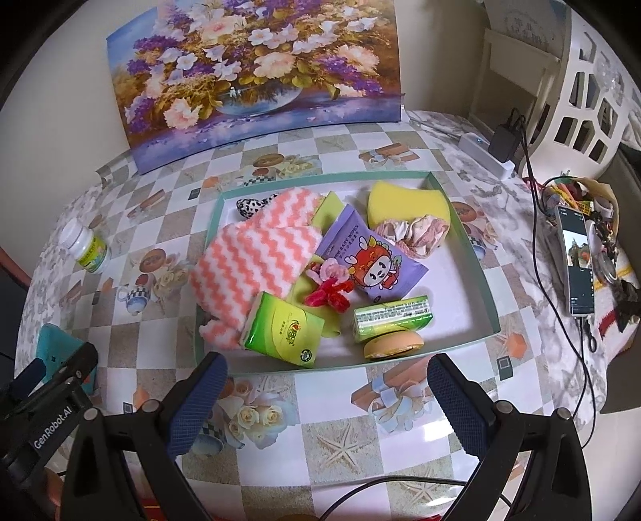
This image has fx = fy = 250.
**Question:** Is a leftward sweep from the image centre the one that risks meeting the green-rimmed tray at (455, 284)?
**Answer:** No

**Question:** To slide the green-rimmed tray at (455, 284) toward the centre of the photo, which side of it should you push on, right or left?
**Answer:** Right

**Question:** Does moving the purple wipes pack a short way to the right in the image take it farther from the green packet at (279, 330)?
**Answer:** Yes

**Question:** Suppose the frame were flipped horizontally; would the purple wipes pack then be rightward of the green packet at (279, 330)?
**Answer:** No

